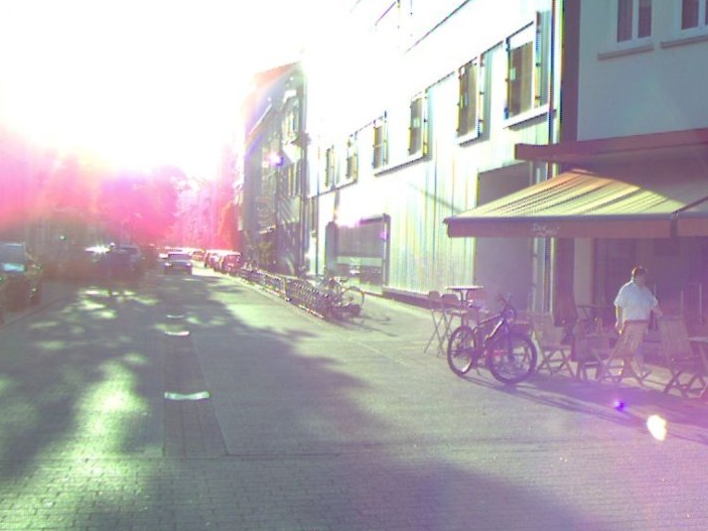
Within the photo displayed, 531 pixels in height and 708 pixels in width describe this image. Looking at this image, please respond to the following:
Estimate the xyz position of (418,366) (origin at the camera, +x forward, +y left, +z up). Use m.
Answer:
(15.27, -1.02, -1.49)

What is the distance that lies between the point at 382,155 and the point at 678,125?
63.6ft

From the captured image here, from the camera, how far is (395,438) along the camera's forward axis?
897cm

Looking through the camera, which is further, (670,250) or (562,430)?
(670,250)

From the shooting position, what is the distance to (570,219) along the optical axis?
14.5 meters

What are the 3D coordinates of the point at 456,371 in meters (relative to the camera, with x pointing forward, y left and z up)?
(14.53, -1.52, -1.49)

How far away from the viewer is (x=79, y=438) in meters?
9.06

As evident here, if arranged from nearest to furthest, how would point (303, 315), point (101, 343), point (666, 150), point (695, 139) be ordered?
1. point (695, 139)
2. point (666, 150)
3. point (101, 343)
4. point (303, 315)

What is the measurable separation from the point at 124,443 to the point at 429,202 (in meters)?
21.5

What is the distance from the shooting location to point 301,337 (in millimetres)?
20587

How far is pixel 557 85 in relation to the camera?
19.7 metres

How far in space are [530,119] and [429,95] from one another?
8.88 m

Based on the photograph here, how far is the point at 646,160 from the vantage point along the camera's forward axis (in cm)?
1717

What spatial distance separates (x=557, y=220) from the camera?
1468 cm

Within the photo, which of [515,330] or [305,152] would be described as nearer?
[515,330]

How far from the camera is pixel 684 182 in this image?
1455 cm

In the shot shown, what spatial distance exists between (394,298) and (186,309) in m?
7.43

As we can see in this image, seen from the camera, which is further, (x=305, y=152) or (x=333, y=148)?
(x=305, y=152)

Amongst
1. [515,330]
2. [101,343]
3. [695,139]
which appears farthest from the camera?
[101,343]

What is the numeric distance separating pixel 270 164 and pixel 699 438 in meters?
70.1

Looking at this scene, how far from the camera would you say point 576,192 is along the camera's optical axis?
52.6 feet

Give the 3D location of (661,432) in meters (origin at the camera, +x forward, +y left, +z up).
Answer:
(9.28, -2.94, -1.54)

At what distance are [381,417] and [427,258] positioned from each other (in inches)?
766
